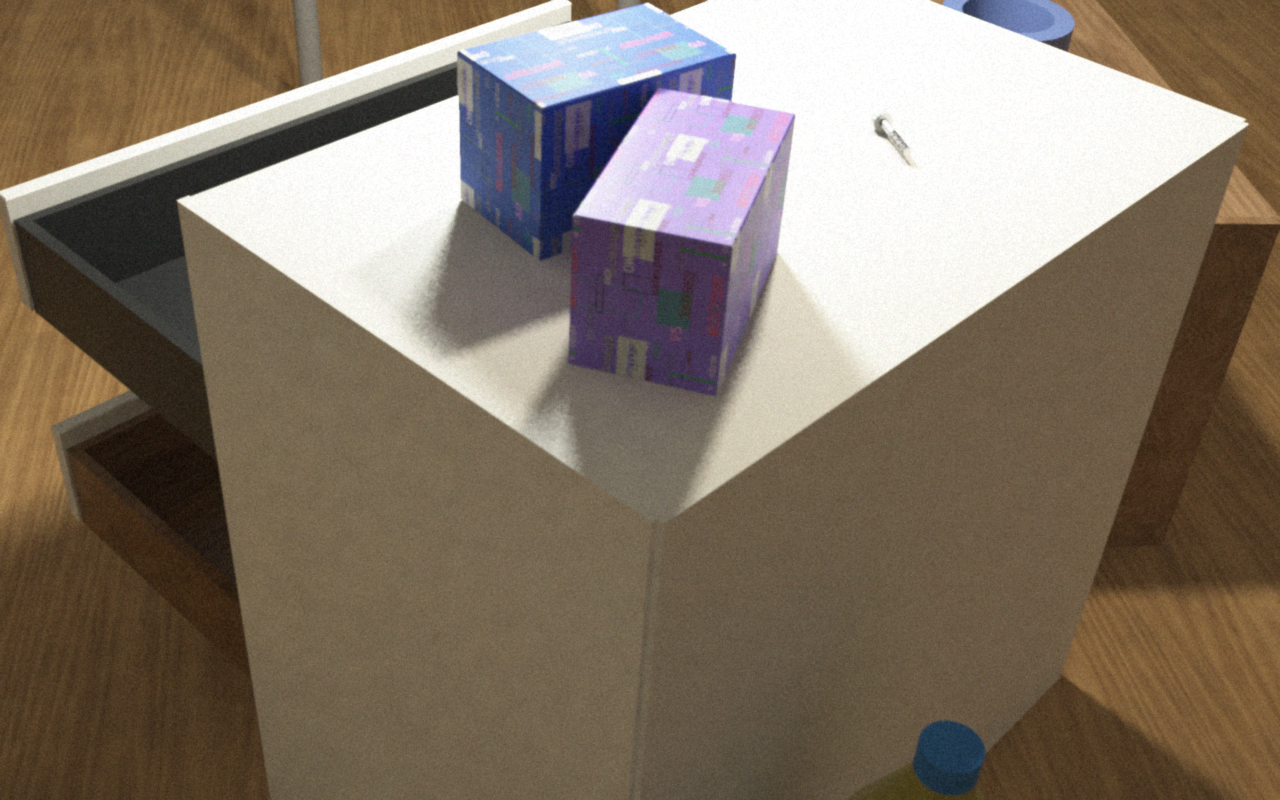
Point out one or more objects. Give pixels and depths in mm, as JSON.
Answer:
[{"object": "box", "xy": [568, 112], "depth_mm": 639}]

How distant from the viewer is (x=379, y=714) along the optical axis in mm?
791

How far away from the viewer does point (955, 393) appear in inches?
27.25

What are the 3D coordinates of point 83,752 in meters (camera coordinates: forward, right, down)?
(1.012, -0.385, 0.244)

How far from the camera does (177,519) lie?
1.054 meters

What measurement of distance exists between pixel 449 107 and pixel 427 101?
0.312m

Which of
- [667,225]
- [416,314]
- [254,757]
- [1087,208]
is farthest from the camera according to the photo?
[254,757]

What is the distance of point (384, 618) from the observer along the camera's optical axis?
0.735 m

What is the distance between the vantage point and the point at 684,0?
2125 millimetres

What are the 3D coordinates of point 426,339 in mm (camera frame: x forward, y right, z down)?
(623, -91, -26)

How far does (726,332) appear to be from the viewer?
589mm

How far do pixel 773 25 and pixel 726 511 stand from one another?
1.435ft

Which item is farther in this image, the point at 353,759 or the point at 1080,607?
the point at 1080,607

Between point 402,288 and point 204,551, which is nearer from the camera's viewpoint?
point 402,288

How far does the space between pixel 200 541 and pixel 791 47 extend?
1.750ft

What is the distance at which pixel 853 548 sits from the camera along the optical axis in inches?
27.05

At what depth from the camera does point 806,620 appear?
2.247ft

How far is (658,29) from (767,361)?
0.184 metres
